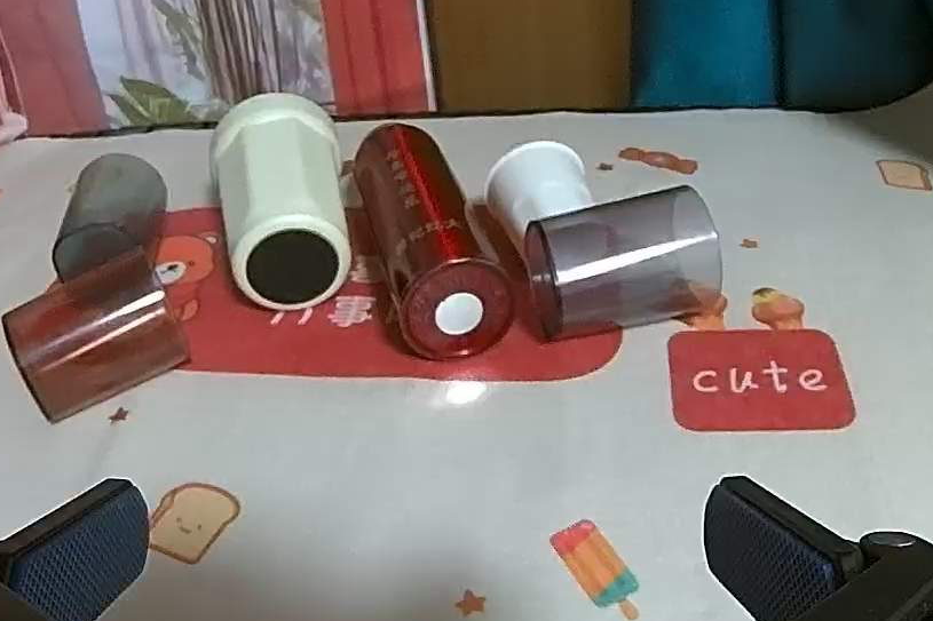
Give a pixel on a smoky grey cup, and its distance along the optical axis in cm. column 110, row 212, 49.9 centimeters
What's the z-distance of the pale green cup from the camera? Use a full sentence. The z-distance from the camera to the pale green cup is 44.5 centimeters.
Find a dark red bottle and give the pixel. column 431, row 257
